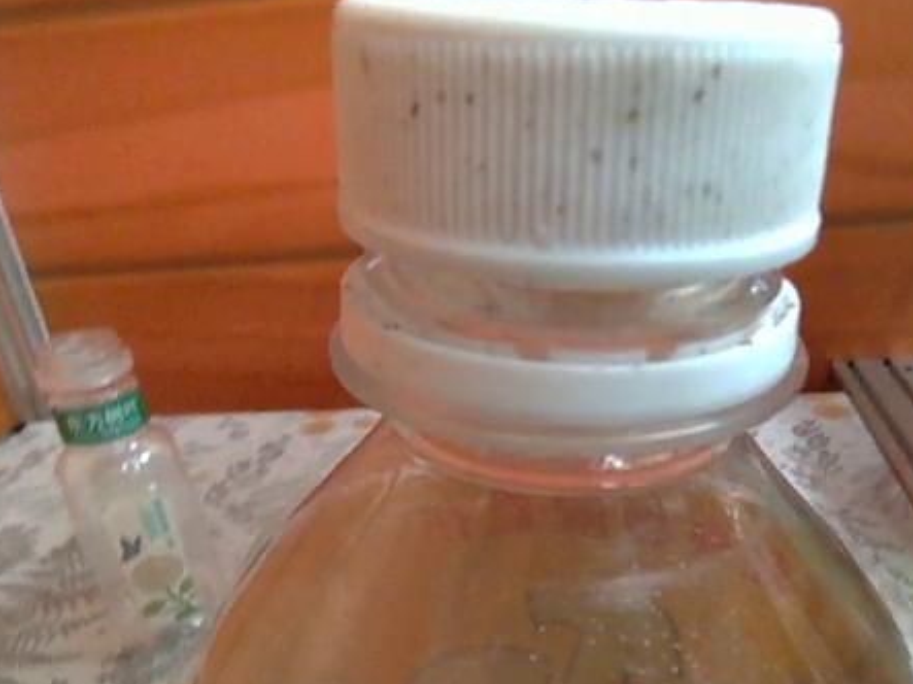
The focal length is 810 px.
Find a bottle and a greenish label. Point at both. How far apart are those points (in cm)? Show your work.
Bottle: at (130, 499), depth ≈ 38.3 cm
Greenish label: at (108, 421), depth ≈ 37.5 cm
Offset across the image ≈ 3.8 cm
Depth offset = 38.3 - 37.5 = 0.8 cm
Total distance = sqrt(offset across the image^2 + depth offset^2) = sqrt(3.8^2 + 0.8^2) = 3.9 cm
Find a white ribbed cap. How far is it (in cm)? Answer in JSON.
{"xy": [549, 139], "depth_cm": 5.4}
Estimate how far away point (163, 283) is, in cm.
70.4
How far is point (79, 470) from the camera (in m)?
0.38
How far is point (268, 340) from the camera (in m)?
0.71
